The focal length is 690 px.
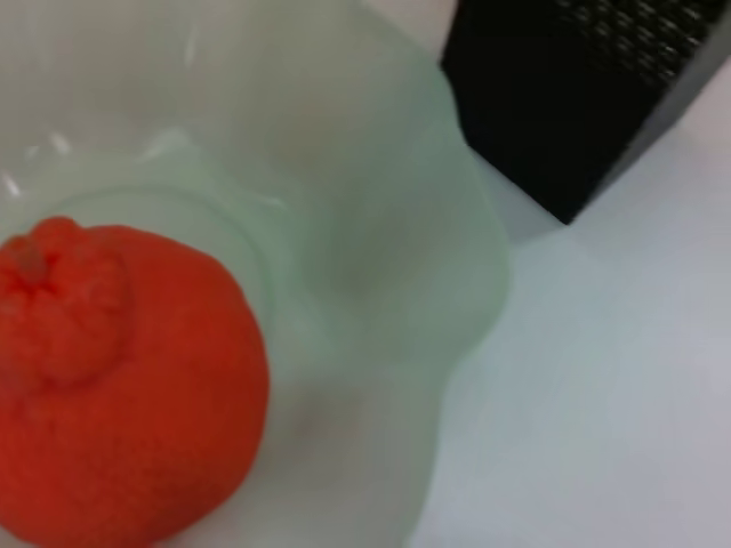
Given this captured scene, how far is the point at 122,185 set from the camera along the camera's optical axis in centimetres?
24.0

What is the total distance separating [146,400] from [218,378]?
0.02m

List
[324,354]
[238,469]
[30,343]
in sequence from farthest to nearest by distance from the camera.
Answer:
[324,354]
[238,469]
[30,343]

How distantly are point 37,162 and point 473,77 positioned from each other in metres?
0.15

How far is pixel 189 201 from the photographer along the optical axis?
0.784ft

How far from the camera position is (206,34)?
233 mm

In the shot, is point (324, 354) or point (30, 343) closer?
point (30, 343)

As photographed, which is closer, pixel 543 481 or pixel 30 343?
pixel 30 343

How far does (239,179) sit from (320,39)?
55 mm

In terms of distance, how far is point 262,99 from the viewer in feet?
0.78

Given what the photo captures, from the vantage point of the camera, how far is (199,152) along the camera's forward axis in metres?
0.25

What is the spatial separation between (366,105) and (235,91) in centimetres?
4.8

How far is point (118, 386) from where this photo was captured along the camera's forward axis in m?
0.16

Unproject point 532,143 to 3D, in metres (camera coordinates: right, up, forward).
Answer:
(0.057, 0.044, 0.227)

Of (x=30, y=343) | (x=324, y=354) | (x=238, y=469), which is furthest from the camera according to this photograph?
(x=324, y=354)

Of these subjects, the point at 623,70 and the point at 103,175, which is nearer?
the point at 623,70

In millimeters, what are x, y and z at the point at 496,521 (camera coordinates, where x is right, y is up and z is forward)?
(40, -71, 203)

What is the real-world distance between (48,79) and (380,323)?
139 mm

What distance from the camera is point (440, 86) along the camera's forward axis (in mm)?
214

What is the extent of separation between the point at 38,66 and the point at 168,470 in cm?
14.7

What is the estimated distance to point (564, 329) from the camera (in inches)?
9.04

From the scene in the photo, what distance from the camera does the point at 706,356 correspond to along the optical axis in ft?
0.75

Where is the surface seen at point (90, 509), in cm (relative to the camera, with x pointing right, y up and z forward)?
(-6.1, -5.4, 16.1)
